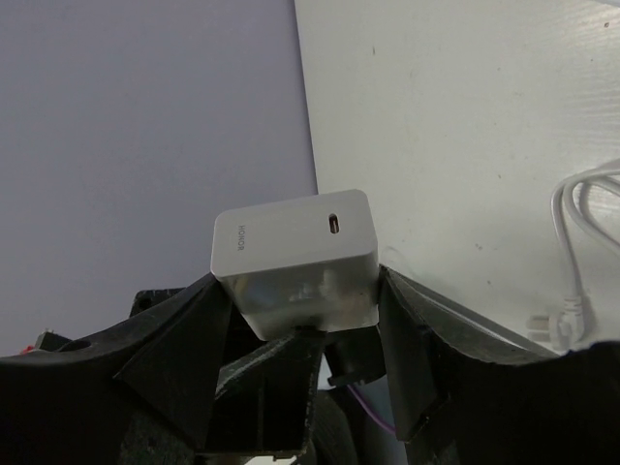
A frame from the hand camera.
So which is further, the point at [504, 89] or the point at [180, 142]?
the point at [180, 142]

Between the point at [382, 301] and the point at [108, 169], which is further from where the shot was taken?
the point at [108, 169]

Along the viewing direction, how far away is the point at [270, 134], in mm? No need to be exact.
690 millimetres

Which of the two, the point at [435, 396] or the point at [85, 288], is further from the camera?
the point at [85, 288]

Checking: how far is the point at [382, 301] from the point at [270, 134], in mm? No need to be exact.
592 millimetres

